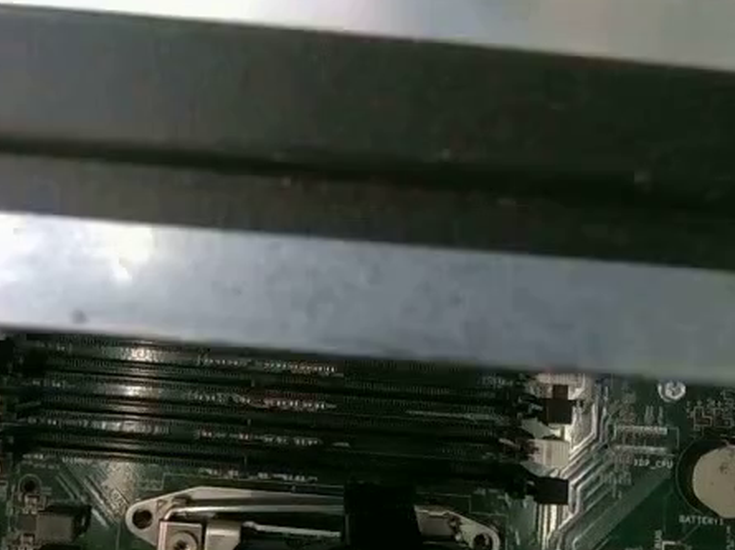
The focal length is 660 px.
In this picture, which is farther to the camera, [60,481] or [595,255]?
[60,481]

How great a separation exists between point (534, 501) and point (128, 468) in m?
0.113

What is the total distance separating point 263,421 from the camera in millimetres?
181

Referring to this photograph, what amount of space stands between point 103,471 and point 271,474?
0.152 feet

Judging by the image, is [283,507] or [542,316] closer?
[542,316]

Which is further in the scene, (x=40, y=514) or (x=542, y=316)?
(x=40, y=514)

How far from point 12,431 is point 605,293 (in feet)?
0.574

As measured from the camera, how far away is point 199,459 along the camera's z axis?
179 mm

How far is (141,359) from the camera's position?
0.591 ft

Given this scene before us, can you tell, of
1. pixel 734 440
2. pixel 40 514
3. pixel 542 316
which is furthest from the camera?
pixel 734 440

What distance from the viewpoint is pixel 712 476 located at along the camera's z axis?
0.607 feet

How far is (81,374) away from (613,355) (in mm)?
169

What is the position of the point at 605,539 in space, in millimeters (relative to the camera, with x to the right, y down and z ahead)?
(67, 74, 187)

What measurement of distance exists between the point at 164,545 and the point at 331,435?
53 millimetres

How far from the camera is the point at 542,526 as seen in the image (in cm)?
18.6

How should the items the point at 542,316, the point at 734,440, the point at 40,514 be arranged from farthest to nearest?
1. the point at 734,440
2. the point at 40,514
3. the point at 542,316

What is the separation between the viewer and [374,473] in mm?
183

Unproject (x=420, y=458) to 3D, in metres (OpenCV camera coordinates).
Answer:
(0.015, 0.051, 0.183)

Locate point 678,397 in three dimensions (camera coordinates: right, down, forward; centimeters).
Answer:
(8.9, 3.5, 19.1)

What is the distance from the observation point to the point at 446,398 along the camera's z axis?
7.28 inches

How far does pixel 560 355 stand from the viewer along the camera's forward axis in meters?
0.039

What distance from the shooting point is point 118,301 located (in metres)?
0.037
